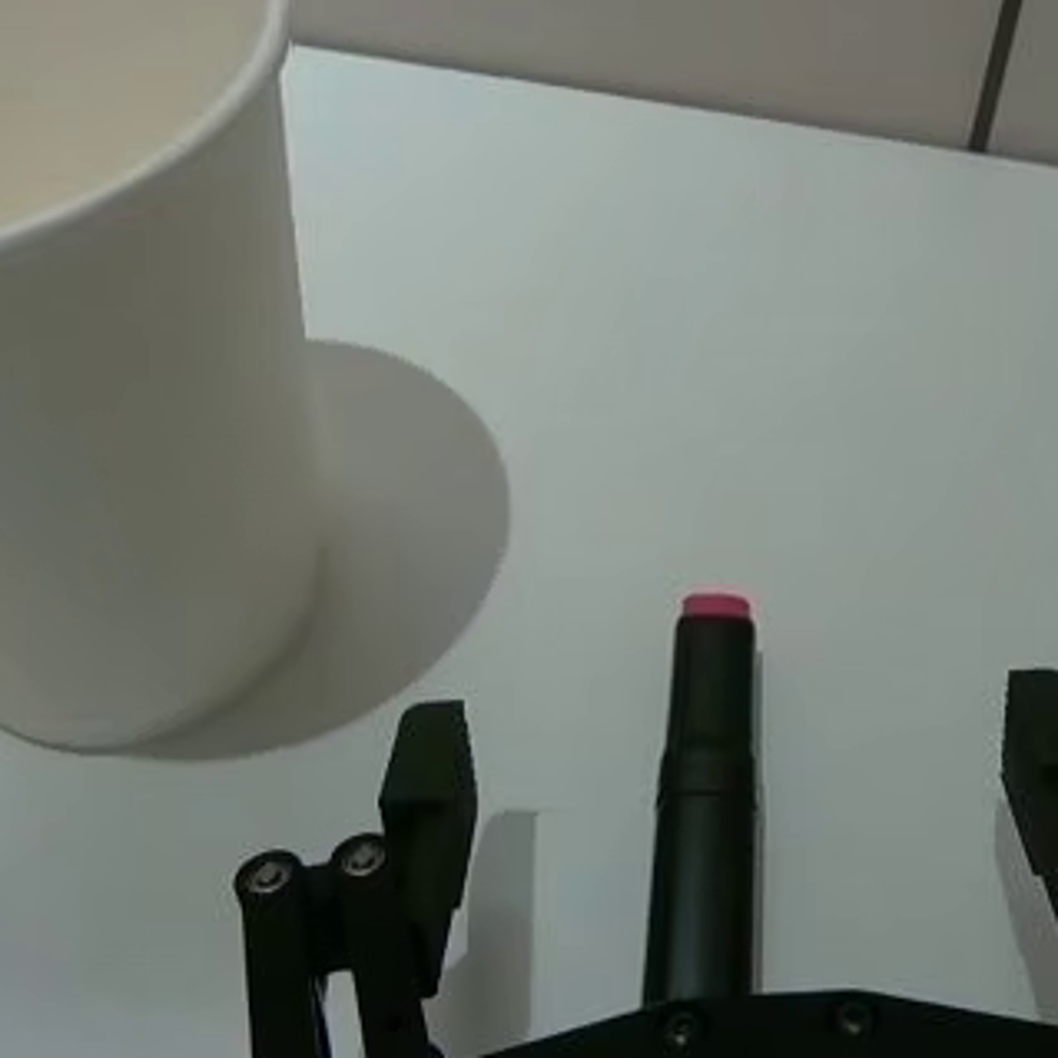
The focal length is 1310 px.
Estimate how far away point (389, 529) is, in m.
0.257
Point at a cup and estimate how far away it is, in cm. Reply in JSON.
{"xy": [24, 310], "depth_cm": 15.0}
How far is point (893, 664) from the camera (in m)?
0.242
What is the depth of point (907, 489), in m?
0.269
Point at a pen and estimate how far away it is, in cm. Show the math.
Pixel: (714, 721)
Edge pixels: (659, 800), (759, 803)
Size in the image = sqrt((759 - 659)^2 + (803 - 800)^2) = 100 px
Actual size: about 1.5 cm
Distance = focal length * actual size / size in the image = 1310 * 1.5 / 100 = 19.6 cm
